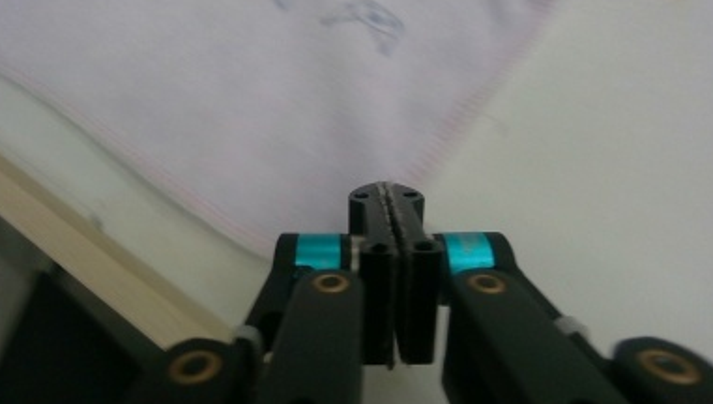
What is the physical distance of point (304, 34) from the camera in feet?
0.54

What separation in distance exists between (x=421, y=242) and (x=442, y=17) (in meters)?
0.12

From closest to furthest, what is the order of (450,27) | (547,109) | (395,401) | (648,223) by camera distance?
1. (395,401)
2. (648,223)
3. (547,109)
4. (450,27)

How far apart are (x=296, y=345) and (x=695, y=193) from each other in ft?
0.43

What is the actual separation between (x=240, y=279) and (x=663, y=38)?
6.83 inches

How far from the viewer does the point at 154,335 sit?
9.2 cm

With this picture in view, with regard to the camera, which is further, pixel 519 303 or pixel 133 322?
pixel 133 322

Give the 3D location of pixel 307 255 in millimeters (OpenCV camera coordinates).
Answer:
(-10, 11, 83)

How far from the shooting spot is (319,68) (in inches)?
6.08

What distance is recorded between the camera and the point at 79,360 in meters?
0.10

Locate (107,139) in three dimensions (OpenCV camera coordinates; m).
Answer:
(-0.090, -0.023, 0.142)

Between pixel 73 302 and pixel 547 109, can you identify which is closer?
pixel 73 302

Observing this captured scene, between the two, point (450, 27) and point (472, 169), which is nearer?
point (472, 169)

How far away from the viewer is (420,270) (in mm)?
77

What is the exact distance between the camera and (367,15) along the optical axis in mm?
167

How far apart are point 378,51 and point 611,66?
84 mm

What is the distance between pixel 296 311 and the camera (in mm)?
64

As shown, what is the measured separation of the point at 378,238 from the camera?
0.08 metres

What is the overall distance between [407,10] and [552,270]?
0.12 meters

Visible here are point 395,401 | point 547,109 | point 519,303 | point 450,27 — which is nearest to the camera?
point 519,303

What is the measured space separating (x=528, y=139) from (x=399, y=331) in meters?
0.09

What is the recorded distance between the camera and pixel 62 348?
102 millimetres

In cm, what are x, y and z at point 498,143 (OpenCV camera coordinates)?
(4.7, -1.9, 13.6)
